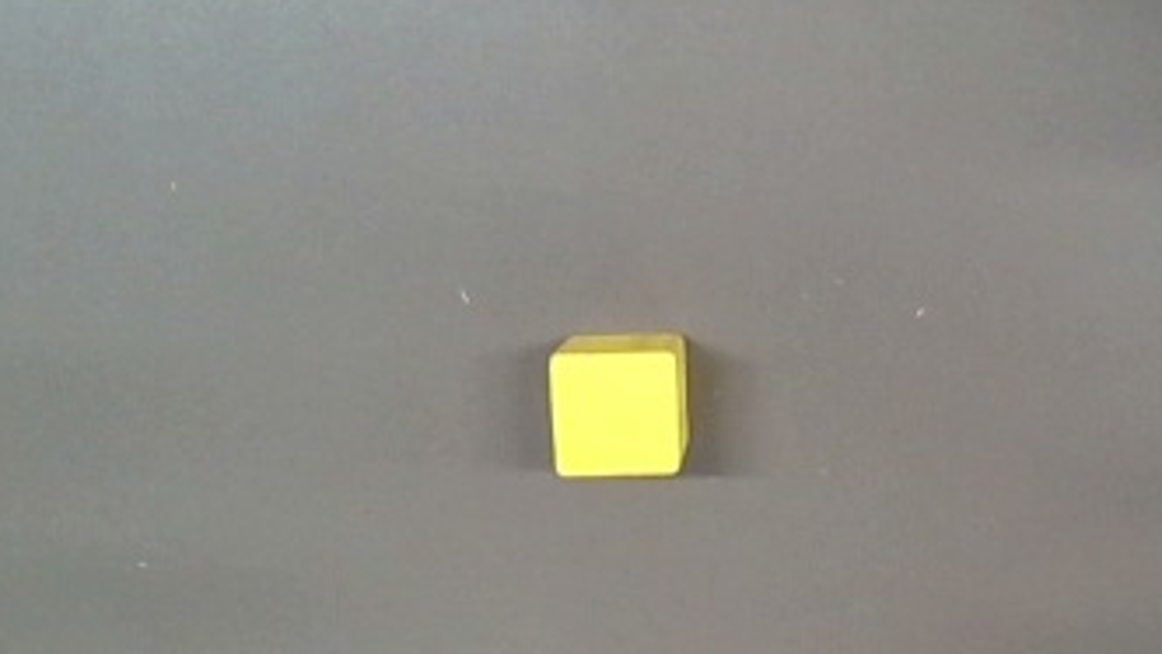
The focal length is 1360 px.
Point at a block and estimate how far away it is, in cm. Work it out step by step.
Location: (617, 386)
Opposite edges: (619, 337), (619, 477)
Size in pixels = 477 - 337 = 140 px
Actual size: about 5.5 cm
Distance from the camera = focal length * actual size / size in pixels = 1360 * 5.5 / 140 = 53.4 cm
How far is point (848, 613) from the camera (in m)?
0.600
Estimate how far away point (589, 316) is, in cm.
57.4
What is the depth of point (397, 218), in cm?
56.7
